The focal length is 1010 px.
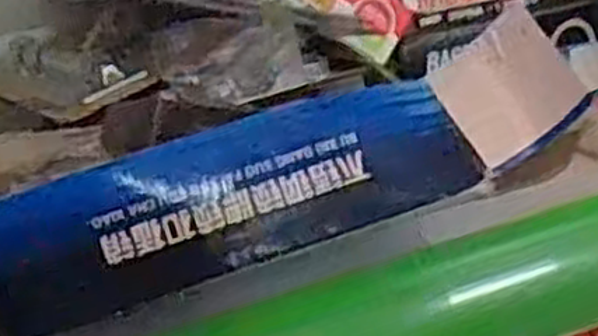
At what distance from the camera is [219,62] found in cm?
36.7

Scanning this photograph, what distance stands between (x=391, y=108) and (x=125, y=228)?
0.312 ft

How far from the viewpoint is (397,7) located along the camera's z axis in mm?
475

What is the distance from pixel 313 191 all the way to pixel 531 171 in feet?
0.223

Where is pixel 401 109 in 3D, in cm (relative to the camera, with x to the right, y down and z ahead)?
(3.2, -1.8, 32.1)

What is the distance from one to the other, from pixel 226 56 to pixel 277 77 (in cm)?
2.0

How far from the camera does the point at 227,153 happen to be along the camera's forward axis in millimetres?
303

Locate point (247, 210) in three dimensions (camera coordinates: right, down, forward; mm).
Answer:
(-15, 12, 289)

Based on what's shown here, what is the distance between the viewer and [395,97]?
0.323 metres

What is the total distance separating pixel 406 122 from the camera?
0.320 metres

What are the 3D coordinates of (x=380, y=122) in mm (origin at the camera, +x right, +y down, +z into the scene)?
(25, -14, 320)

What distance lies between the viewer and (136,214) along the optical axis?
0.922 ft

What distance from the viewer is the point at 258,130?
0.312 metres

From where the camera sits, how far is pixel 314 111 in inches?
12.60

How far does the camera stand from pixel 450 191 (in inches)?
12.20
